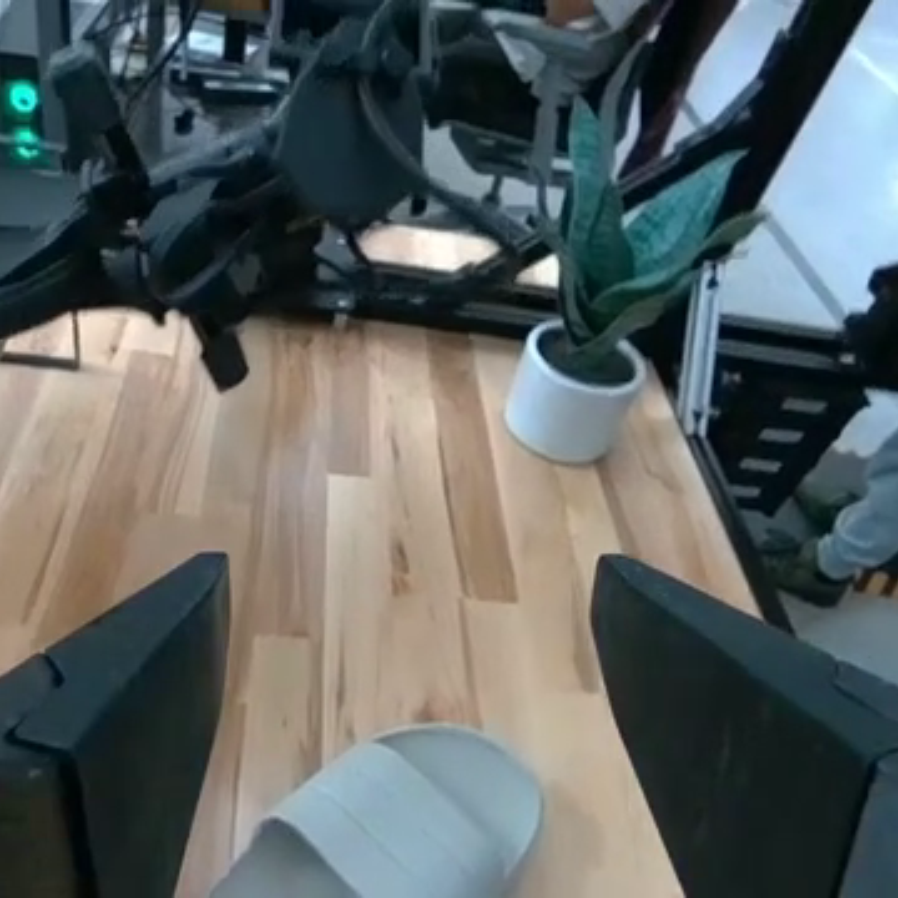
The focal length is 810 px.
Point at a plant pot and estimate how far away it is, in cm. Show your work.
Position in the image: (562, 412)
Edge pixels: (517, 377), (625, 413)
Size in the image = sqrt((625 - 517)**2 + (413 - 377)**2) = 114 px
Real size ~ 8.8 cm
Depth = focal length * real size / size in the image = 810 * 8.8 / 114 = 62.5 cm
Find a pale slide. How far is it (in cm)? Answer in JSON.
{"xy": [407, 824], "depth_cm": 37.0}
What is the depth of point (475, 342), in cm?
75.9
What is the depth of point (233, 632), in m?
0.49
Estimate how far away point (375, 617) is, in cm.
52.1
